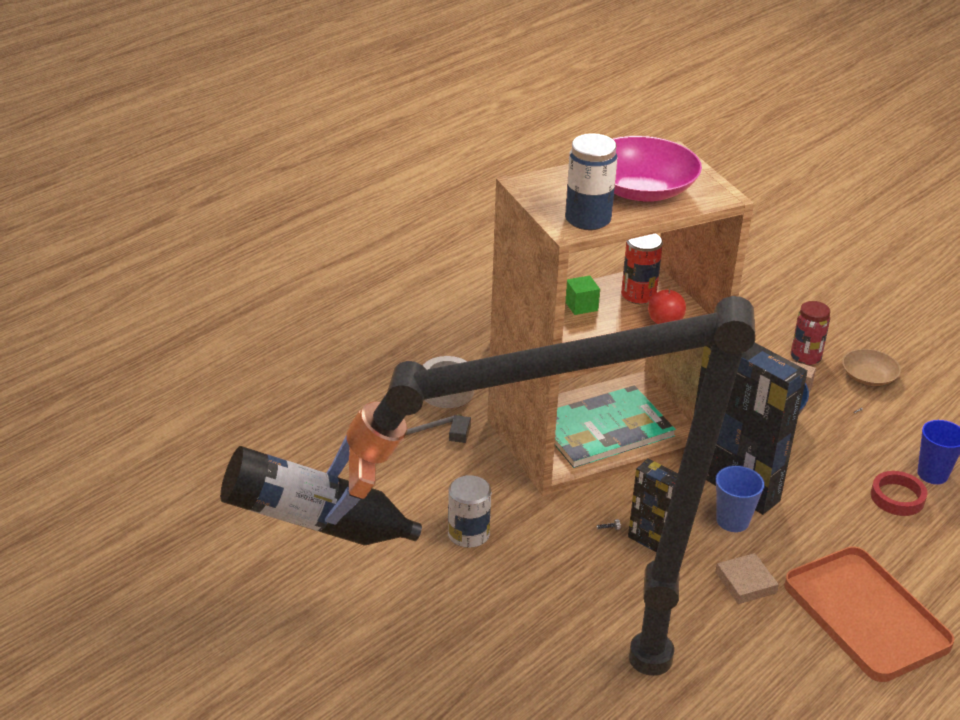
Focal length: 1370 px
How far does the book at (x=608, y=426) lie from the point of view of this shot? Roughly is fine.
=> Maybe 2.6 meters.
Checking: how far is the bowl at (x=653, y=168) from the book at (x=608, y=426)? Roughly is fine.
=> Roughly 0.5 meters in a straight line.
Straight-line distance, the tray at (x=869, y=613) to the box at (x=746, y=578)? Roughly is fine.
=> Roughly 0.2 meters in a straight line.
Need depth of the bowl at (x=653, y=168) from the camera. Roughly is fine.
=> It's about 2.4 meters away.
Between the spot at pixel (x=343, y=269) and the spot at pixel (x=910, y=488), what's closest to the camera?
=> It looks like the spot at pixel (x=910, y=488) is nearer.
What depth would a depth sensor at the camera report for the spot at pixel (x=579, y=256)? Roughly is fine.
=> Looks like 3.2 meters.
